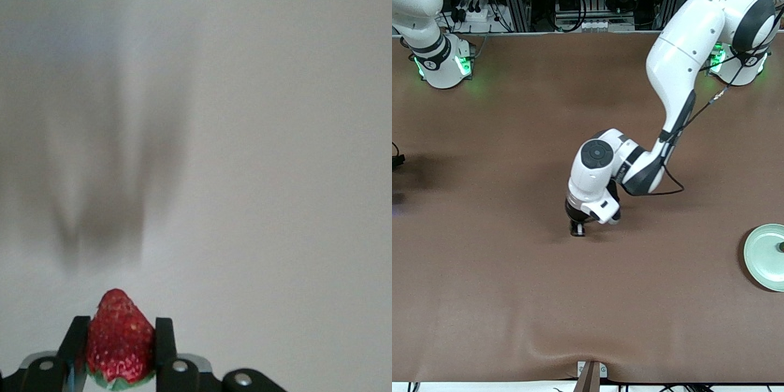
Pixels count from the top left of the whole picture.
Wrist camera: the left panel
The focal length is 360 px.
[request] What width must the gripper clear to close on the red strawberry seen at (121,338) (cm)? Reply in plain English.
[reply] The red strawberry seen at (121,338) has a width of 2.6 cm.
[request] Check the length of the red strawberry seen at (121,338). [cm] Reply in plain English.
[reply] Physically, the red strawberry seen at (121,338) is about 4.0 cm in length.
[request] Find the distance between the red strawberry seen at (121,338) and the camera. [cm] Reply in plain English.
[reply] Relative to the camera, the red strawberry seen at (121,338) sits at a depth of 13.3 cm.
